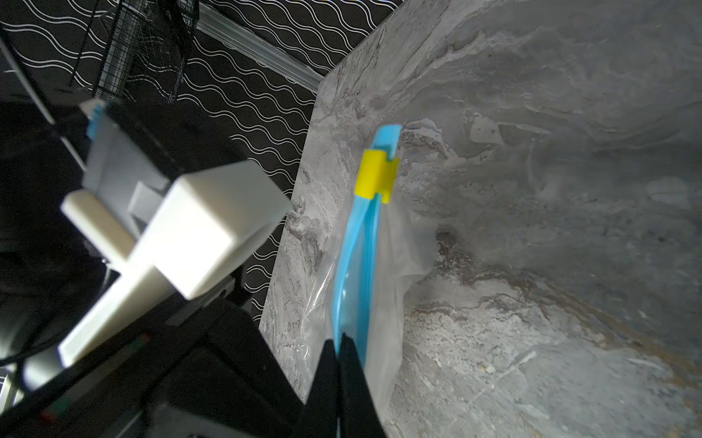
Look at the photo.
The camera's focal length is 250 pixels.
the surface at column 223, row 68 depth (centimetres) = 58.2
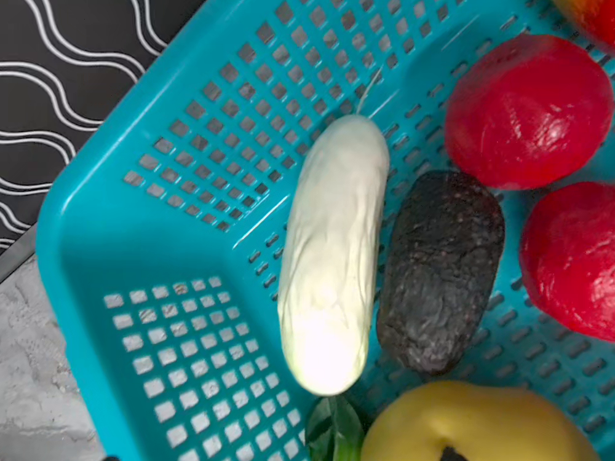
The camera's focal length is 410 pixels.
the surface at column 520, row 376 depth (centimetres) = 20.1
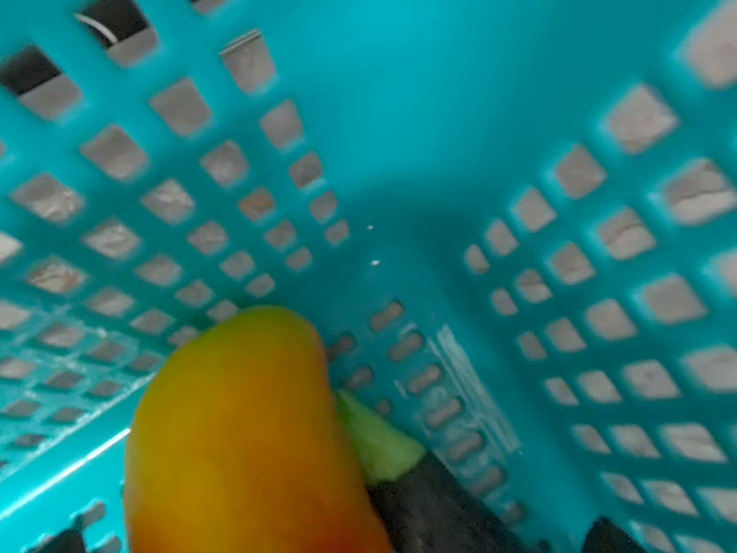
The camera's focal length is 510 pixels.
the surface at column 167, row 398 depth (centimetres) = 9.1
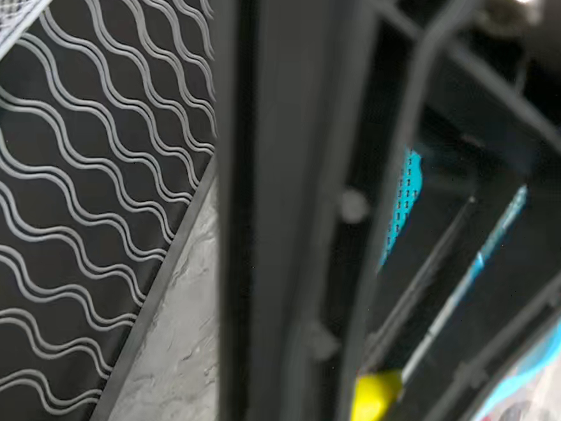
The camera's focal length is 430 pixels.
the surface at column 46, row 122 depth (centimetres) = 49.3
